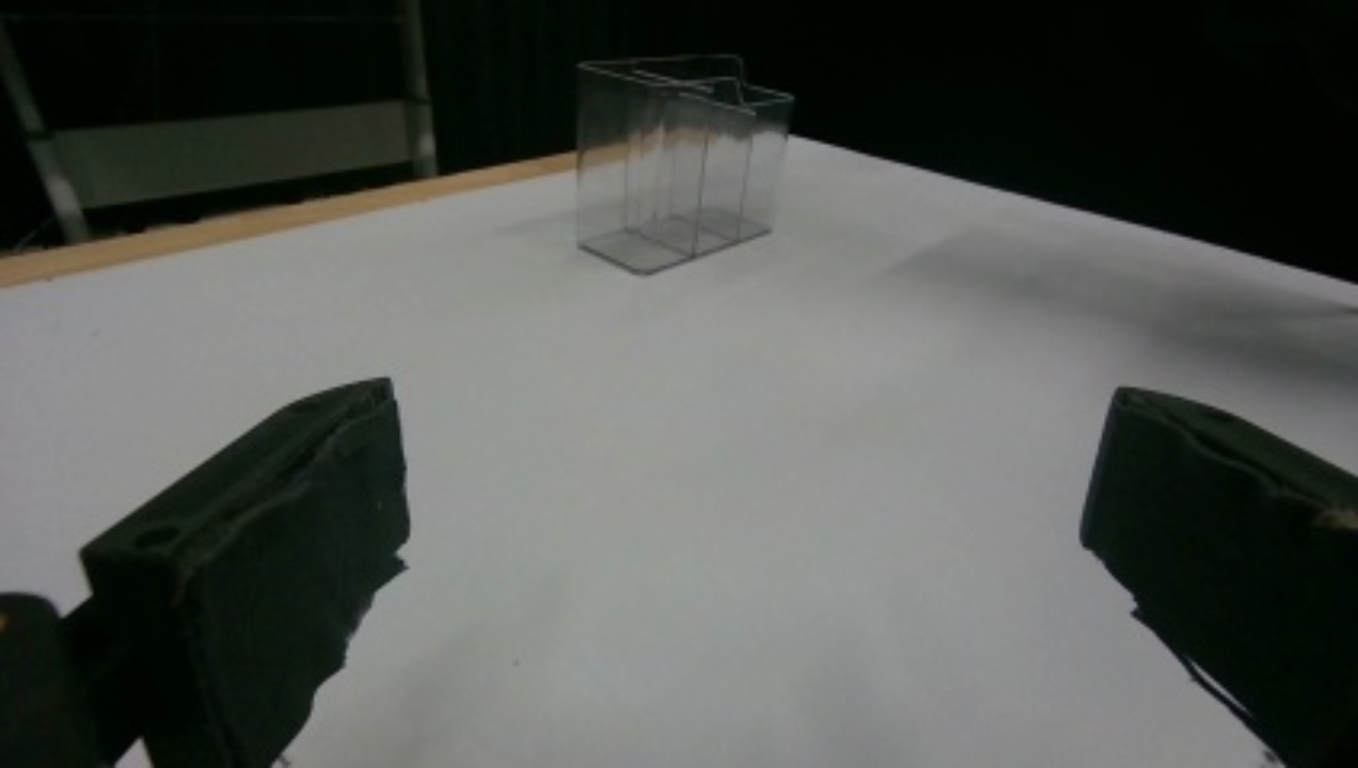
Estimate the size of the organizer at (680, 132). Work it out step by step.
Real size ≈ 12.4 cm
Edges: (685, 59), (685, 260)
Size in the image = 260 − 59 = 201 px
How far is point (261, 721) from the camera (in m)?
0.063
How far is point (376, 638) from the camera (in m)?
0.181
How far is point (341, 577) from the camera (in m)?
0.075
